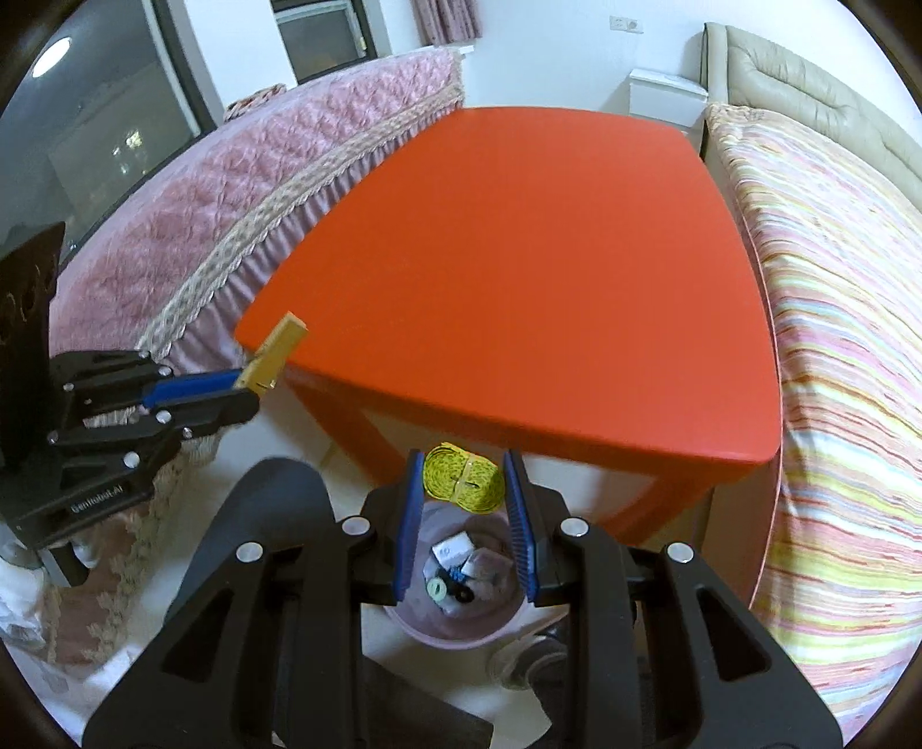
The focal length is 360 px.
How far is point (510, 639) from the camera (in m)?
0.501
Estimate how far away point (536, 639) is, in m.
0.437
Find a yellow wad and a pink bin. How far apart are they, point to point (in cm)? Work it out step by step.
Yellow wad: pixel (461, 477), depth ≈ 11.4 cm
Pink bin: pixel (456, 625), depth ≈ 47.0 cm
Offset in the image plane ≈ 37.4 cm
Depth offset = 47.0 - 11.4 = 35.6 cm
Straight-line distance = √(offset in the image plane² + depth offset²) = √(37.4² + 35.6²) = 51.6 cm
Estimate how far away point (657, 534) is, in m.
0.528
